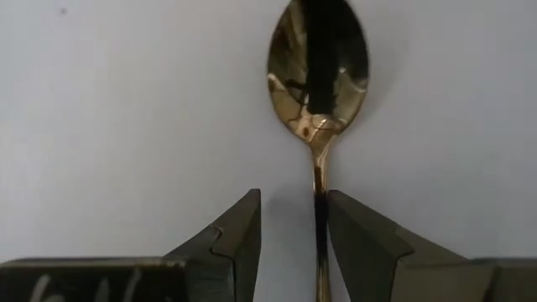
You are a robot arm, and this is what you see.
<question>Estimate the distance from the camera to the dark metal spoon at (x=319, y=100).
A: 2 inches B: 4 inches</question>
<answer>B</answer>
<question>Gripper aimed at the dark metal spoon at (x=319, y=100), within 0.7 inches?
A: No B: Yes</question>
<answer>A</answer>
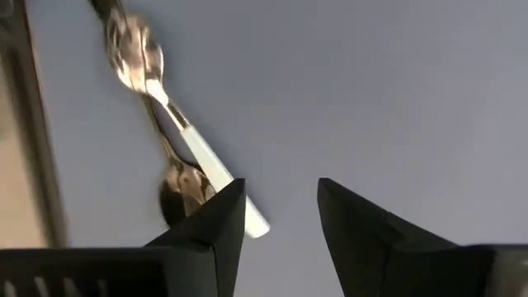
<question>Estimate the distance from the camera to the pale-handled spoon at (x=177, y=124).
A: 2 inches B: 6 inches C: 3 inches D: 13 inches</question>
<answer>B</answer>
